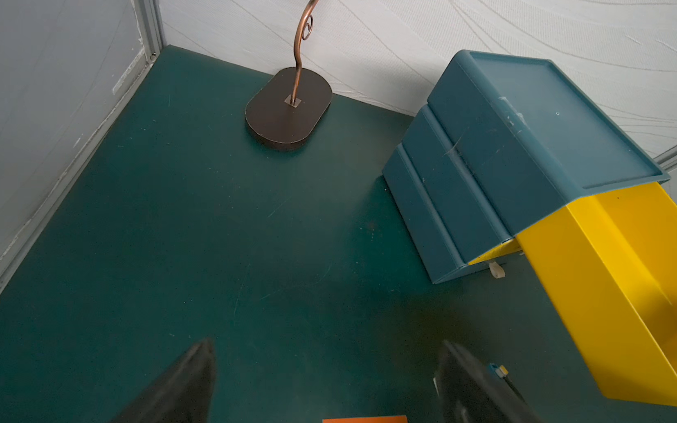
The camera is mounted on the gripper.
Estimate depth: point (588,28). 49.3 cm
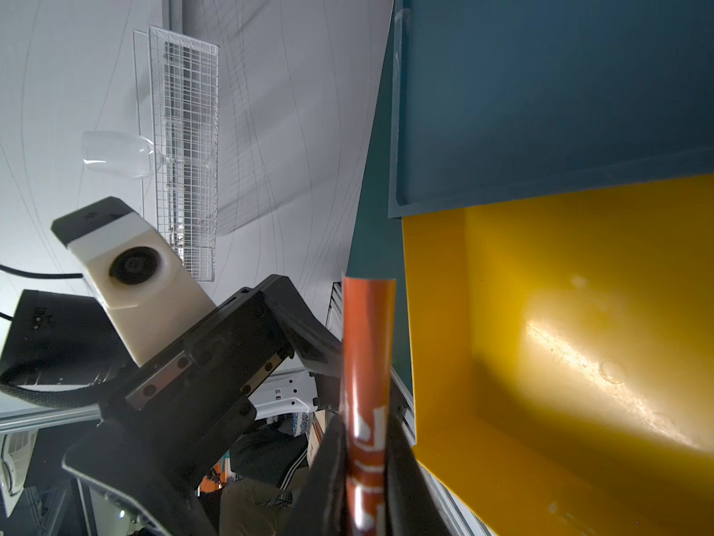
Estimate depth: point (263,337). 19.2 cm
